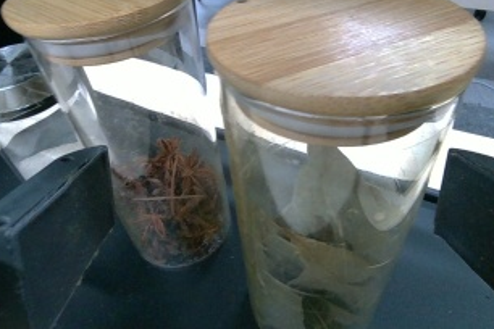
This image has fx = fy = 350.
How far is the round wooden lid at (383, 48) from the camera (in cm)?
7.8
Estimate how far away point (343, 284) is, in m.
0.123
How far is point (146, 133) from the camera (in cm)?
14.3
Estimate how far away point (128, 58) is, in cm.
12.3
